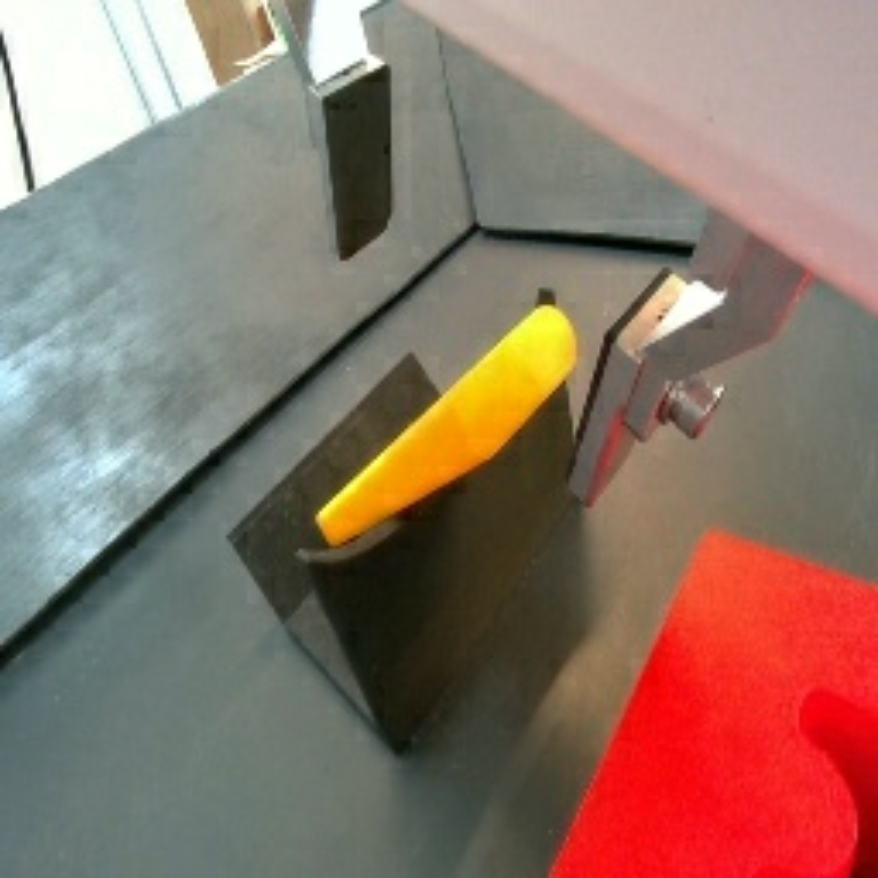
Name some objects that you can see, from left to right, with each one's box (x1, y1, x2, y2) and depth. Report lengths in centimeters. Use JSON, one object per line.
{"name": "black angled holder", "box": [230, 357, 573, 751], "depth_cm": 17.6}
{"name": "yellow plastic object", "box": [316, 305, 576, 545], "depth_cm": 12.2}
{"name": "red block", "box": [552, 535, 878, 878], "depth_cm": 11.0}

